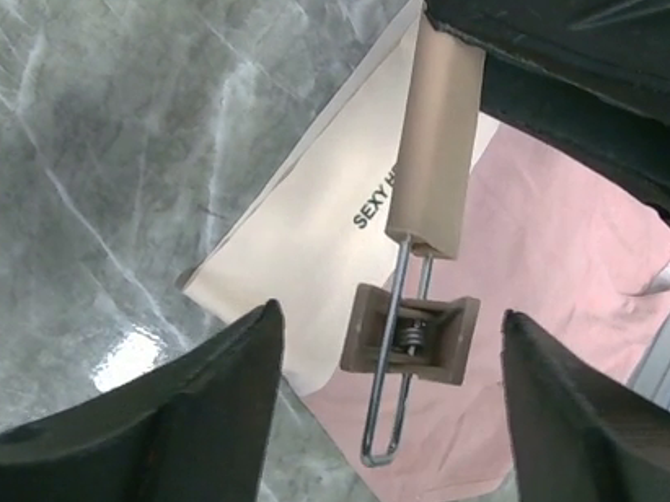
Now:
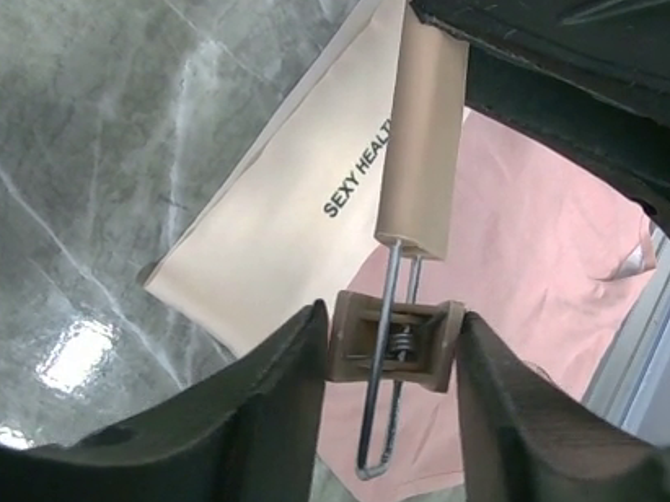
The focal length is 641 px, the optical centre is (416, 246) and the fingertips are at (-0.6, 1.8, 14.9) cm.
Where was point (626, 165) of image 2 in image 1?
[639, 168]
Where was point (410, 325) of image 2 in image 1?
[421, 320]
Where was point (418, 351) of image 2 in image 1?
[426, 345]
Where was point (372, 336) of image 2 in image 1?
[382, 329]
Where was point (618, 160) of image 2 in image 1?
[631, 164]
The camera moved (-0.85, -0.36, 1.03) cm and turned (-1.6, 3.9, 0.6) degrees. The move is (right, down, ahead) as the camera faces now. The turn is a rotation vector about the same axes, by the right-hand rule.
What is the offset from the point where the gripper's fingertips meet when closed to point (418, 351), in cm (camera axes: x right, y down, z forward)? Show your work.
Same point in image 1: (426, 345)
Lens distortion: small
Corrected for the turn = (426, 345) rotated by (1.6, -3.9, -0.6) degrees = (383, 327)
Shift in x = 383 − 418 = -35 px
Pixels from centre = 383 − 416 = -33 px
Depth = (focal length × move right − pixels from centre × move ahead) ÷ shift = (641 × (-0.85) − (-33) × 1.03) ÷ (-35) = (-544.85 − (-33.99)) ÷ (-35) = -510.86 ÷ (-35) = 14.6 cm
Right of the camera = (x − centre x) × depth ÷ focal length = (418 − 416) × 14.6 ÷ 641 = 0.0 cm
Down from the camera = (y − centre y) × depth ÷ focal length = (351 − 246) × 14.6 ÷ 641 = 2.4 cm
From the fingertips = (right, down, depth) − fingertips = (0.0, 2.4, 14.6) − (-0.6, 1.8, 14.9) = (0.6, 0.6, -0.3) cm
Would closing now pinch that exact spot? yes
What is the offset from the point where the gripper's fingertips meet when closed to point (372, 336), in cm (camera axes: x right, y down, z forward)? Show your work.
Same point in image 1: (382, 329)
Lens distortion: small
Corrected for the turn = (382, 329) rotated by (1.6, -3.9, -0.6) degrees = (339, 312)
Shift in x = 339 − 372 = -33 px
Pixels from centre = 339 − 416 = -77 px
Depth = (focal length × move right − pixels from centre × move ahead) ÷ shift = (641 × (-0.85) − (-77) × 1.03) ÷ (-33) = (-544.85 − (-79.31)) ÷ (-33) = -465.54 ÷ (-33) = 14.1 cm
Right of the camera = (x − centre x) × depth ÷ focal length = (372 − 416) × 14.1 ÷ 641 = -1.0 cm
Down from the camera = (y − centre y) × depth ÷ focal length = (336 − 246) × 14.1 ÷ 641 = 2.0 cm
From the fingertips = (right, down, depth) − fingertips = (-1.0, 2.0, 14.1) − (-0.6, 1.8, 14.9) = (-0.4, 0.2, -0.8) cm
Would closing now pinch that exact spot? yes
